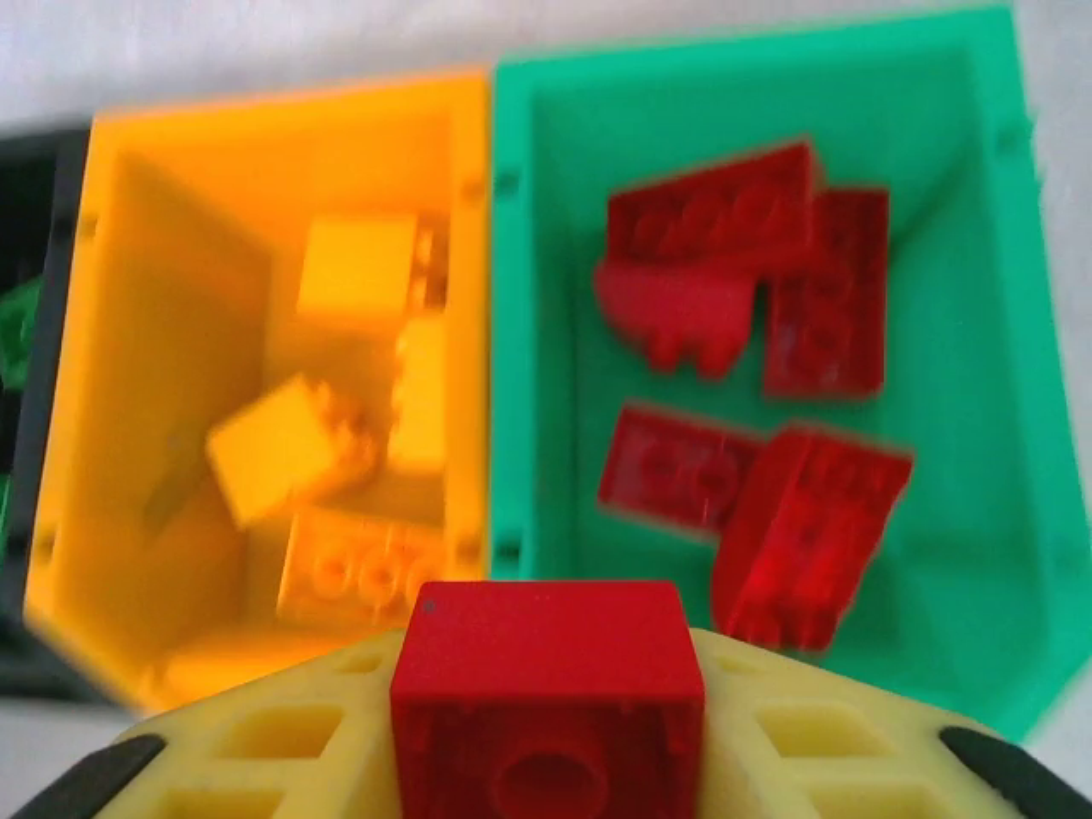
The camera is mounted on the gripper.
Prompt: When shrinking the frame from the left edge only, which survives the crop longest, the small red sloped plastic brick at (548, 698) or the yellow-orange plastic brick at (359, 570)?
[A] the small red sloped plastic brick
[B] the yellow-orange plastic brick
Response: [A] the small red sloped plastic brick

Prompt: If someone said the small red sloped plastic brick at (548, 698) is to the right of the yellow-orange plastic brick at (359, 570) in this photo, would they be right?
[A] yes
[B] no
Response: [A] yes

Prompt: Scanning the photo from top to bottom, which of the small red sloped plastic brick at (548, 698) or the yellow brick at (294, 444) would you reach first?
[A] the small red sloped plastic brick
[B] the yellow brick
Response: [B] the yellow brick

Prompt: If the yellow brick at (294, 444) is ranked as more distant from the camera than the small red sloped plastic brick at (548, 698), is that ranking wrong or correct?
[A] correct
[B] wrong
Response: [A] correct

